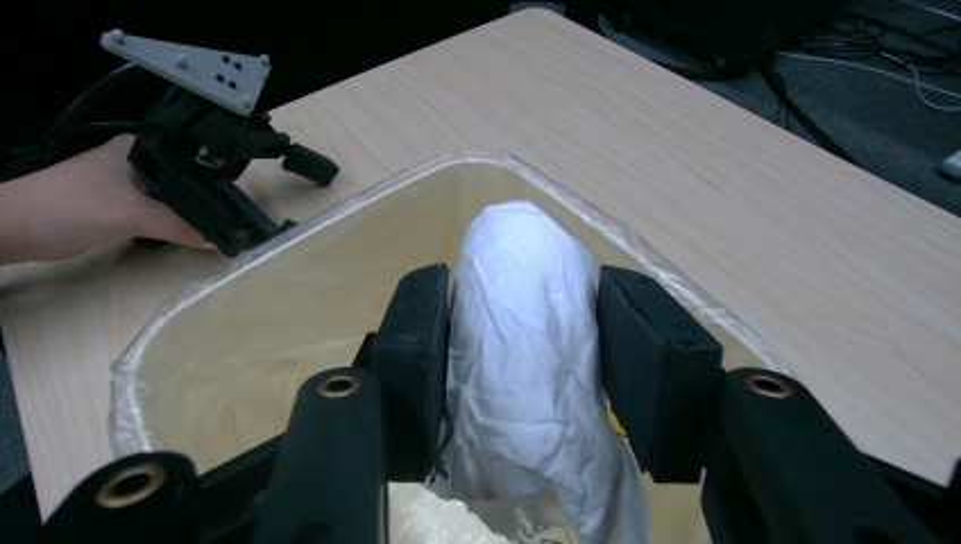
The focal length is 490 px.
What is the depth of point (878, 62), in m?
1.73
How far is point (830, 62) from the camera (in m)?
1.73
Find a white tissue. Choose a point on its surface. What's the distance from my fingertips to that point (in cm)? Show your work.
Where the fingertips would meet: at (518, 300), depth: about 11.2 cm
White tissue: at (536, 447), depth: about 8.2 cm
Ahead = object depth - fingertip depth = 8.2 - 11.2 = -3.0 cm
Right of the fingertips: about 0.1 cm
Down from the fingertips: about 2.3 cm
Straight-line distance = sqrt(ahead^2 + right^2 + down^2) = sqrt((-3.0)^2 + 0.1^2 + 2.3^2) = 3.8 cm
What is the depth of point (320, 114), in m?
0.47
